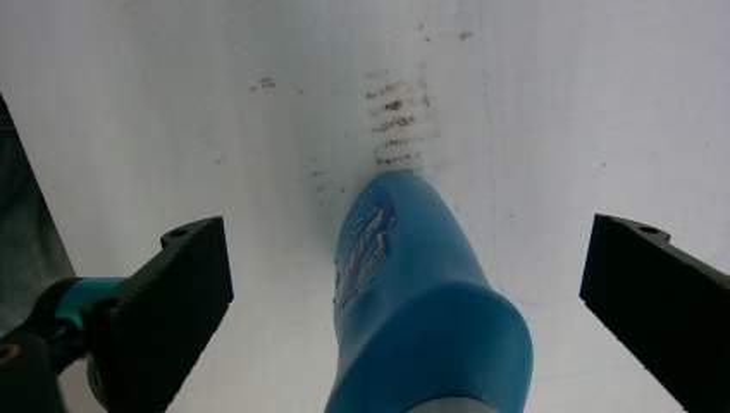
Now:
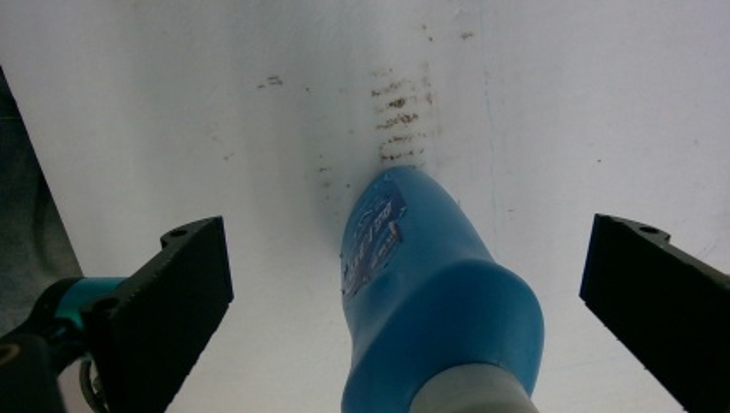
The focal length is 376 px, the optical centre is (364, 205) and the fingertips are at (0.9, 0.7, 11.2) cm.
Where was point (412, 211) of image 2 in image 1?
[401, 222]
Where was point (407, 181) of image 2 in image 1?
[400, 188]
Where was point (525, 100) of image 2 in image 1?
[527, 102]
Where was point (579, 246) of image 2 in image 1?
[579, 247]
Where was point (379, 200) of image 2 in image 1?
[372, 207]
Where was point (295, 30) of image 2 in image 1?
[287, 30]
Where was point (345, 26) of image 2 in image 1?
[339, 26]
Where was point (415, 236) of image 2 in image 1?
[402, 251]
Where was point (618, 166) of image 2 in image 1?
[624, 170]
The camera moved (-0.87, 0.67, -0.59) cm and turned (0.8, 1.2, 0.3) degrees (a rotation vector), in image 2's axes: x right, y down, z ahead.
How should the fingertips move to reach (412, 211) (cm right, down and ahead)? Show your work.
In image 1: (401, 222)
Lens distortion: small
With the camera's turn undone = (401, 222) rotated by (-0.8, -1.2, -0.3) degrees = (393, 227)
Disparity in x = 393 − 412 = -19 px
Pixels from centre = 393 − 364 = 29 px
Depth = (focal length × move right − pixels from centre × move ahead) / disparity = (376 × (-0.87) − 29 × (-0.59)) / (-19) = (-327.12 − (-17.11)) / (-19) = -310.01 / (-19) = 16.3 cm
Right of the camera = (x − centre x) × depth / focal length = (412 − 364) × 16.3 / 376 = 2.1 cm
Down from the camera = (y − centre y) × depth / focal length = (211 − 205) × 16.3 / 376 = 0.3 cm
Offset = (right, down, depth) − fingertips = (2.1, 0.3, 16.3) − (0.9, 0.7, 11.2) = (1.2, -0.4, 5.1) cm
Between the fingers? no
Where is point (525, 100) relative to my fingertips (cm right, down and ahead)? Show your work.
In image 1: (527, 102)
Lens distortion: small
With the camera's turn undone = (527, 102) rotated by (-0.8, -1.2, -0.3) degrees = (517, 108)
Disparity in x = 517 − 525 = -8 px, too small to triangulate
Estimated depth ≈ 25.2 cm
Right of the camera = (x − centre x) × depth / focal length = (525 − 364) × 25.2 / 376 = 10.8 cm
Down from the camera = (y − centre y) × depth / focal length = (100 − 205) × 25.2 / 376 = -7.0 cm
Offset = (right, down, depth) − fingertips = (10.8, -7.0, 25.2) − (0.9, 0.7, 11.2) = (9.9, -7.7, 14.0) cm
Between the fingers? no
